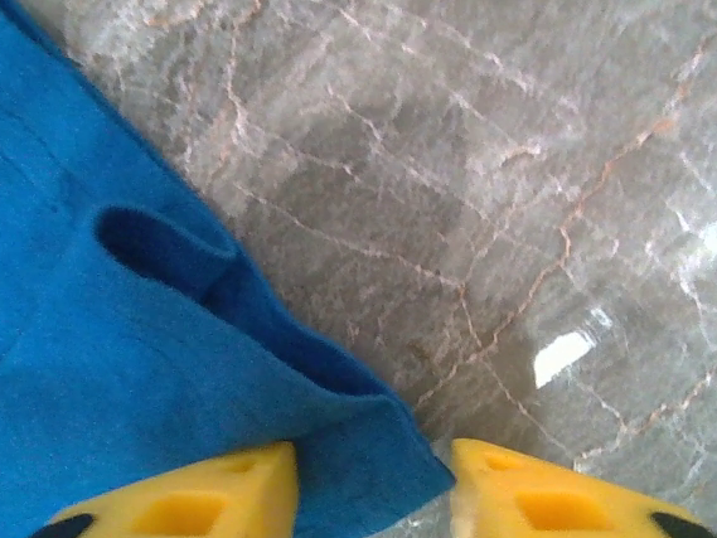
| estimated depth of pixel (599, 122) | 8 centimeters. |
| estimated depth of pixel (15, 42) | 8 centimeters. |
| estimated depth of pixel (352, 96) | 8 centimeters. |
